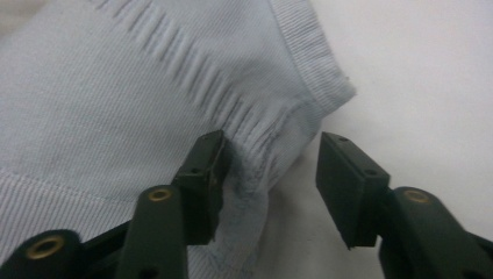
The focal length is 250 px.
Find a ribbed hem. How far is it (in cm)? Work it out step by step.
Pixel: (333, 91)
Edge pixels: (294, 60), (327, 43)
Apparent size = sqrt((327 - 294)^2 + (60 - 43)^2) = 37 px
Real size: about 1.3 cm
Distance from the camera = focal length * real size / apparent size = 250 * 1.3 / 37 = 8.8 cm
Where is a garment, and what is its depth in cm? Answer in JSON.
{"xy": [133, 74], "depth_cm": 8.7}
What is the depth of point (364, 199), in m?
0.07
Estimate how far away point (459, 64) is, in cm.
15.3
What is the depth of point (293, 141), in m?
0.11
